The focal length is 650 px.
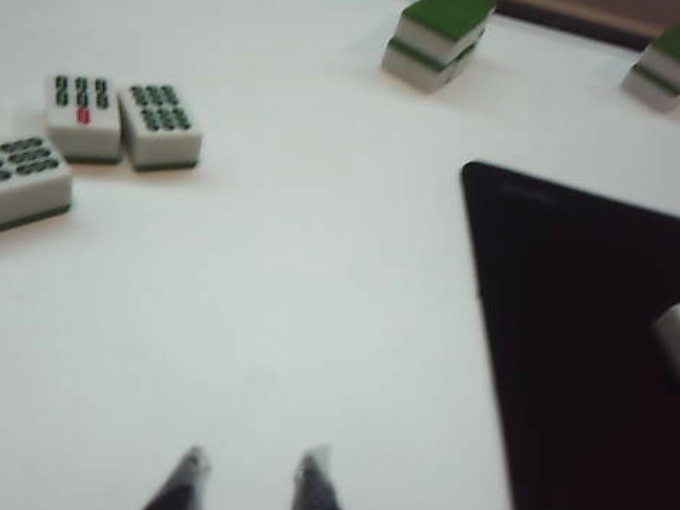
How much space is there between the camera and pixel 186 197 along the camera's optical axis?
0.308m

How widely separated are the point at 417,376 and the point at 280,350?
0.059 meters

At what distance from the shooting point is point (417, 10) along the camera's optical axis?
439 mm

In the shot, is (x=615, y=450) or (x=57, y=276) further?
(x=615, y=450)

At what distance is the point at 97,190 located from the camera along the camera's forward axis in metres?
0.294

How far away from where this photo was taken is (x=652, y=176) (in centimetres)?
46.3

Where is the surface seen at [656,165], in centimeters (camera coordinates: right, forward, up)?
(22.8, 47.8, 6.5)

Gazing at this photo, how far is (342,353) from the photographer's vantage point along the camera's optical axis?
0.890 feet

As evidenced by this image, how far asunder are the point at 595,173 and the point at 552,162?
0.031 metres

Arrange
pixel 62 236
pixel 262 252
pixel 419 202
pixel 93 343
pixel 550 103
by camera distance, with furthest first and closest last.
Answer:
1. pixel 550 103
2. pixel 419 202
3. pixel 262 252
4. pixel 62 236
5. pixel 93 343

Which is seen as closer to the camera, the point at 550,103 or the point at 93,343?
the point at 93,343

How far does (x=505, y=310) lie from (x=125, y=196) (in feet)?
0.616

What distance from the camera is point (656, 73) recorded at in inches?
21.15

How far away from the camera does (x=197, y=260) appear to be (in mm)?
283

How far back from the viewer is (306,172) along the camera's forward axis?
0.350 metres

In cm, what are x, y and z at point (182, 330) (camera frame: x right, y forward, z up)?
(-6.2, 25.5, -3.0)

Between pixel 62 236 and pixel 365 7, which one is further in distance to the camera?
pixel 365 7

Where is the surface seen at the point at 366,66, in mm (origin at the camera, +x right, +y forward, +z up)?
(19, 456, 134)

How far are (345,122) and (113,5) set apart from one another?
173 mm

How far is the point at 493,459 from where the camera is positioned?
0.259 m

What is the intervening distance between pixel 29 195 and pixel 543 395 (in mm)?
231

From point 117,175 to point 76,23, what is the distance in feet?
0.466

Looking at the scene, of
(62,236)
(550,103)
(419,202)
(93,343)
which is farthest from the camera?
(550,103)
